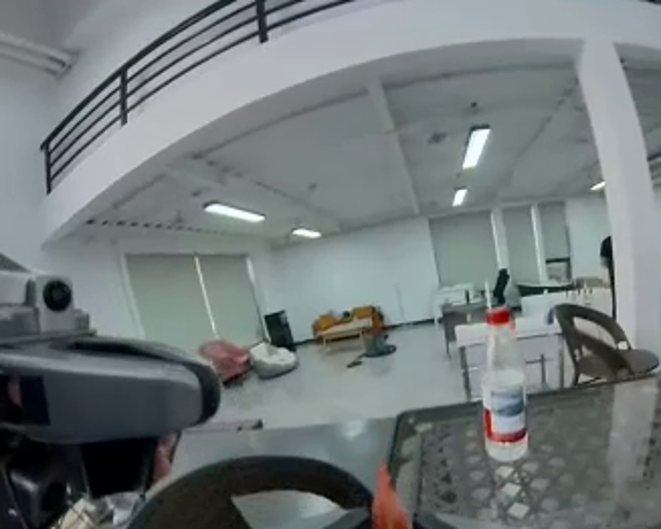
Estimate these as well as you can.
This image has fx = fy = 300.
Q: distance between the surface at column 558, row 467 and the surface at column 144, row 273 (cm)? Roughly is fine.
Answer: They're about 490 centimetres apart.
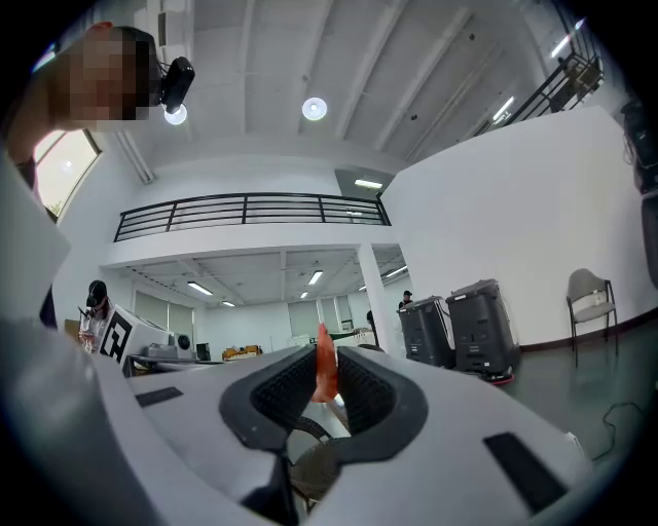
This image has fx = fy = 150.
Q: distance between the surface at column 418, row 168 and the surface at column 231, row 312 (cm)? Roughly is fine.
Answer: They're about 709 centimetres apart.
